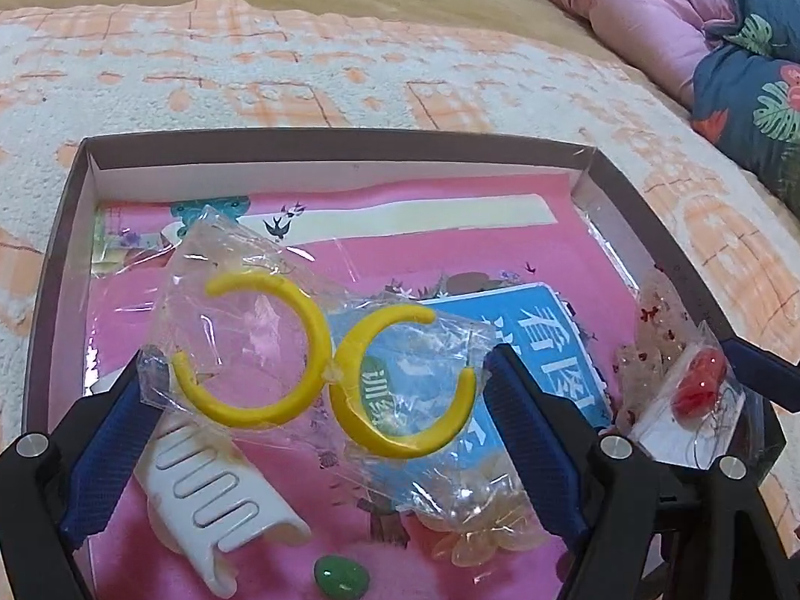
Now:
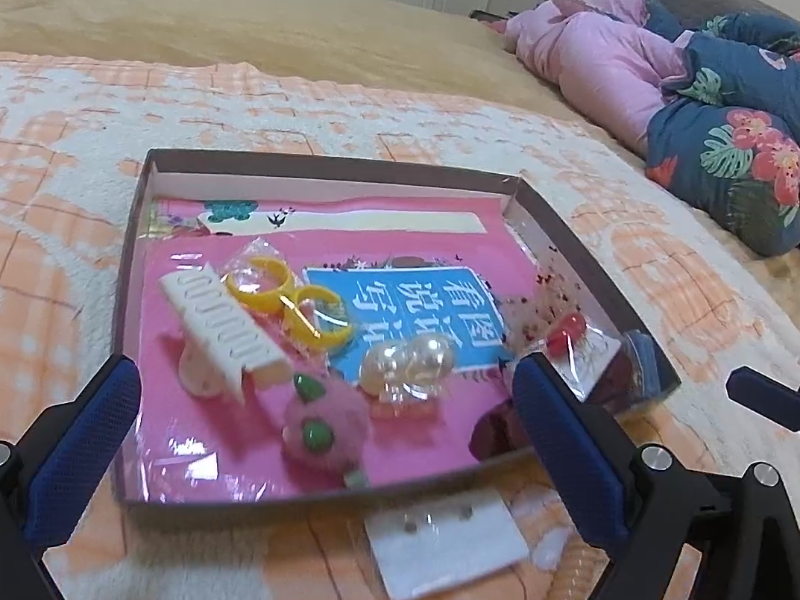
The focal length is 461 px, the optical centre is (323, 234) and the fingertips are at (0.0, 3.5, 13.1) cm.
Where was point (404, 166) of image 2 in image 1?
[449, 136]
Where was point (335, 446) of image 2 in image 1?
out of view
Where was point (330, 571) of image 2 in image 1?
out of view
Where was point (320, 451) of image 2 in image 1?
out of view
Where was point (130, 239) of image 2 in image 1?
[53, 280]
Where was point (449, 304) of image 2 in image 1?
[529, 349]
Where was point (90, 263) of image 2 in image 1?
[10, 326]
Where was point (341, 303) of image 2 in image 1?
[382, 369]
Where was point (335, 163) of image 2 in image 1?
[356, 136]
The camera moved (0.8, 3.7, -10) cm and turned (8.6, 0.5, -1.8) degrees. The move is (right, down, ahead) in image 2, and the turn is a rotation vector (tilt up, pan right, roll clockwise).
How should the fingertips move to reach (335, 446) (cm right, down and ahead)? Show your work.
Same point in image 1: out of view, so can't triangulate
Estimated depth ≈ 16.2 cm
Right of the camera ≈ 0.4 cm
Down from the camera ≈ 8.1 cm
Offset = (right, down, depth) - fingertips = (0.4, 8.1, 16.2) - (0.0, 3.5, 13.1) = (0.4, 4.6, 3.1) cm
Would the fingertips close on that exact spot? no
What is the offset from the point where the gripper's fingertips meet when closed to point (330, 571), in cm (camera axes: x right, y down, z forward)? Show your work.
Same point in image 1: out of view, so can't triangulate
Estimated depth ≈ 14.1 cm
Right of the camera ≈ 0.3 cm
Down from the camera ≈ 12.8 cm
Offset = (right, down, depth) - fingertips = (0.3, 12.8, 14.1) - (0.0, 3.5, 13.1) = (0.3, 9.3, 1.0) cm
Would the fingertips close on that exact spot? no
